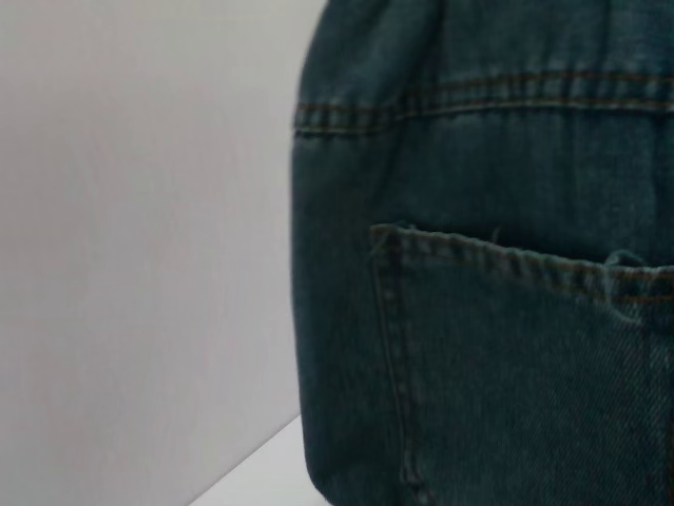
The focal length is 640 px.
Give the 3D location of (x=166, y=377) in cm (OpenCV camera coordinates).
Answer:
(-10.2, 7.5, 38.6)

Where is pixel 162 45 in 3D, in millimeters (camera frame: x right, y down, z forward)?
(-100, -119, 370)

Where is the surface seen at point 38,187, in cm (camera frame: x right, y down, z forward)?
(-14.8, -3.3, 32.0)

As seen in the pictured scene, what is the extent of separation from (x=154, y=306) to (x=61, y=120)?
4.58 inches

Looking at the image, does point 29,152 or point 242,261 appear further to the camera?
point 242,261

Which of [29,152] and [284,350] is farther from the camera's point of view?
[284,350]

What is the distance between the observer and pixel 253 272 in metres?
0.440

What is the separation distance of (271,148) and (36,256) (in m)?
0.177

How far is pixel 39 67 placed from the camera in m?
0.315

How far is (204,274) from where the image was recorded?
40.7 centimetres

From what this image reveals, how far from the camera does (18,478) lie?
12.51 inches

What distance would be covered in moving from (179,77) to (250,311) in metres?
0.158

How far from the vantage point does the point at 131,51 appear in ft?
1.163

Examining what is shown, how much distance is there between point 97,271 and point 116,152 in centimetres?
6.6

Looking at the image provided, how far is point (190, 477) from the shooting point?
0.399 meters

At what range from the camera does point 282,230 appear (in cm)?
45.9

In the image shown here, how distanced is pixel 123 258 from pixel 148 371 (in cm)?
6.8

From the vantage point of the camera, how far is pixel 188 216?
394 mm

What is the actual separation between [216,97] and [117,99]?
0.071 m

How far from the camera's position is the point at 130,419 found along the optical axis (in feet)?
1.206
